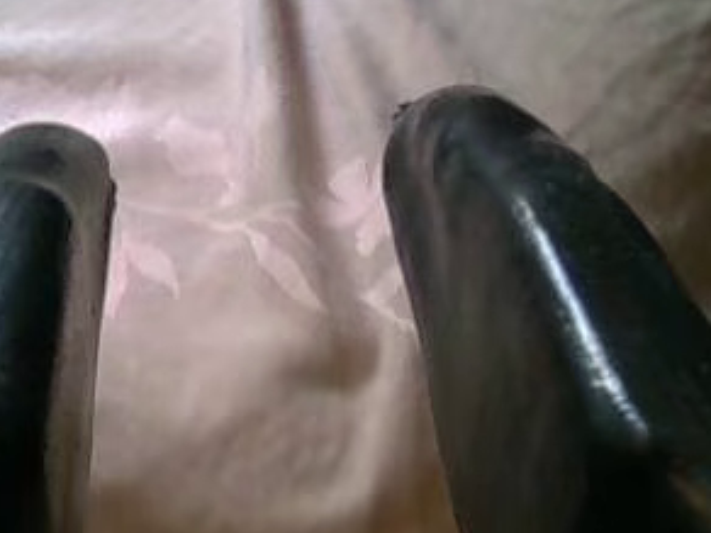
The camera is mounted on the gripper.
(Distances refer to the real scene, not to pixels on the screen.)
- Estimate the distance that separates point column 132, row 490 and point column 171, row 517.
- 0.5 inches
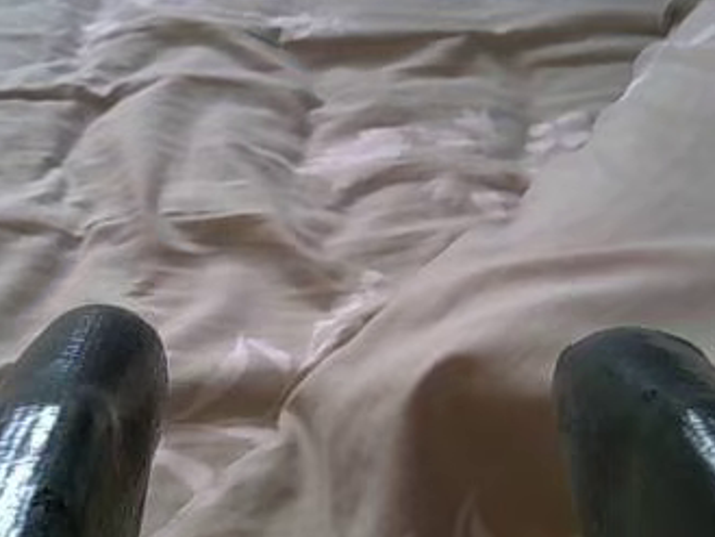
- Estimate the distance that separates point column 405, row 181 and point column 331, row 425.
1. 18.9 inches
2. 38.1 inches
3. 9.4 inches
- 3.
